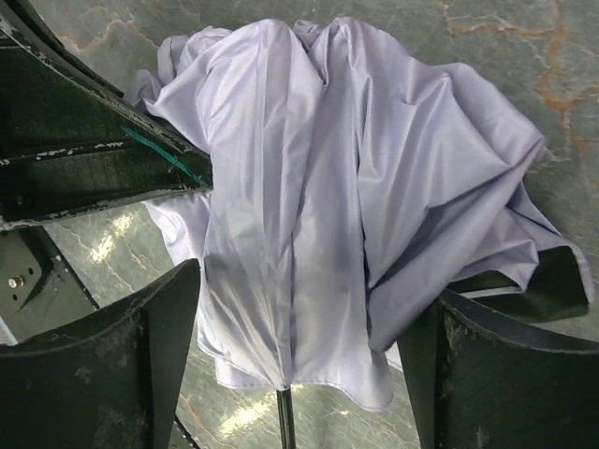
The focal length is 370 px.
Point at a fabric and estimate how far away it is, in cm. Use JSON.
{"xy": [369, 166], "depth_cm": 11.2}
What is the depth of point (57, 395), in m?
0.06
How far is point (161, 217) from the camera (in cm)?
16.9
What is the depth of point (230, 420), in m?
0.24
